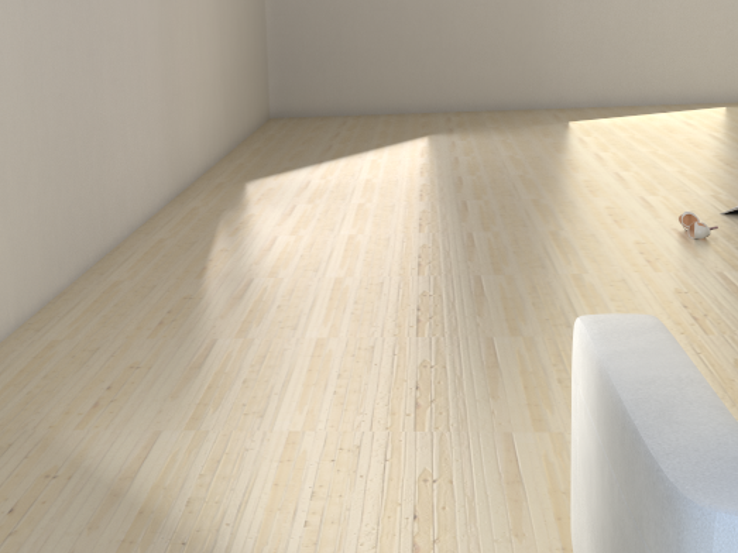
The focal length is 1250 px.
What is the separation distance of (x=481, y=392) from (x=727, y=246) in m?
2.24

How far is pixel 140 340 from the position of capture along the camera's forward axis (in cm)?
412

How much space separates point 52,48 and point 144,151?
5.25 ft

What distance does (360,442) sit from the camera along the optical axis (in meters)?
3.15

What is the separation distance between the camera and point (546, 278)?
16.0 ft

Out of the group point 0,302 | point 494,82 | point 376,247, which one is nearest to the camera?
point 0,302

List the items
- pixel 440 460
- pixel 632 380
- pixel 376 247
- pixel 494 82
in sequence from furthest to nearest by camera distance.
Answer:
pixel 494 82, pixel 376 247, pixel 440 460, pixel 632 380

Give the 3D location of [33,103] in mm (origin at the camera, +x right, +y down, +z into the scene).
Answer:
(-1238, -639, 4517)

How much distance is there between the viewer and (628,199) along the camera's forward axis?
658 centimetres

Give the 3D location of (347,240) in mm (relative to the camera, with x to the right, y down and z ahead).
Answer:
(-99, -164, 5724)

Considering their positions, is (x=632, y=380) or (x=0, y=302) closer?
(x=632, y=380)

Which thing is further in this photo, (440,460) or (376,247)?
(376,247)

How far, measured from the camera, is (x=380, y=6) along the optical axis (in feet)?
37.3

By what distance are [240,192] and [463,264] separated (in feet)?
7.86

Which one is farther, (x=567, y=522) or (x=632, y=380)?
(x=567, y=522)

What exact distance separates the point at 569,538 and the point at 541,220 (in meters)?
3.59

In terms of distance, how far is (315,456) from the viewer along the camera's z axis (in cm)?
306

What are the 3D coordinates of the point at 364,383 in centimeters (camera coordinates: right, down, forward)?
(-1, 31, 363)

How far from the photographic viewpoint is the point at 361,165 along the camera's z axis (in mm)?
8187

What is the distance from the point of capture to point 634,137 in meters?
9.17

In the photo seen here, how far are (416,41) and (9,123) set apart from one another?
7.54m

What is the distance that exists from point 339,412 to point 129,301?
1.56 meters

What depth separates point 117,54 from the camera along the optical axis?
5.81m
